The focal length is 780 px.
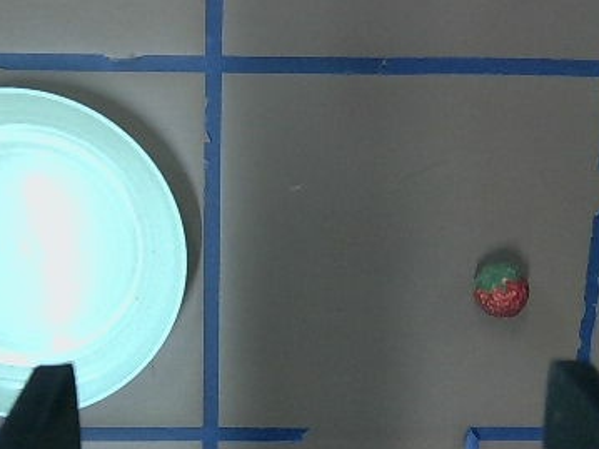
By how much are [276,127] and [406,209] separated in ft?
0.311

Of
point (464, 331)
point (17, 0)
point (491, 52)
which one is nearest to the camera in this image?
point (17, 0)

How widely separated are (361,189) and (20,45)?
0.717 ft

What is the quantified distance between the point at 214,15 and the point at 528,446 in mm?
344

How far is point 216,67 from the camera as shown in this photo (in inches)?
17.85

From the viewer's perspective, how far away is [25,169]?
45.4 cm

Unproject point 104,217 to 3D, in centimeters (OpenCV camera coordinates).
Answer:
(-11.7, -0.4, 46.4)

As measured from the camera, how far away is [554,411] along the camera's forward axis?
14.6 centimetres

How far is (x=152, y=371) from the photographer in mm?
498

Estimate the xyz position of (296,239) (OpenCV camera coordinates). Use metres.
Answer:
(-0.002, 0.009, 0.483)

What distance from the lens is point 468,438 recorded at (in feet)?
1.720

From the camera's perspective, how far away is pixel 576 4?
1.512ft

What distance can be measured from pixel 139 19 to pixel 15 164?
11.3 cm

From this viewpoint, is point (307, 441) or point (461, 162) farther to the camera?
point (307, 441)

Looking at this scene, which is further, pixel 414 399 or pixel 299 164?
pixel 414 399

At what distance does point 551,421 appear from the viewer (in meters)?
0.148

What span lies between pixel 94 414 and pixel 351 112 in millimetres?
253

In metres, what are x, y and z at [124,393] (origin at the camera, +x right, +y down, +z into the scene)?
(-0.113, 0.108, 0.500)

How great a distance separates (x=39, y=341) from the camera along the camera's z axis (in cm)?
48.0

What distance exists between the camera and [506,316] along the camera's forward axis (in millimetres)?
481

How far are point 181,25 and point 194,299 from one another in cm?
16.7

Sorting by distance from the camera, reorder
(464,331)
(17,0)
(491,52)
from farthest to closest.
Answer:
(464,331) → (491,52) → (17,0)
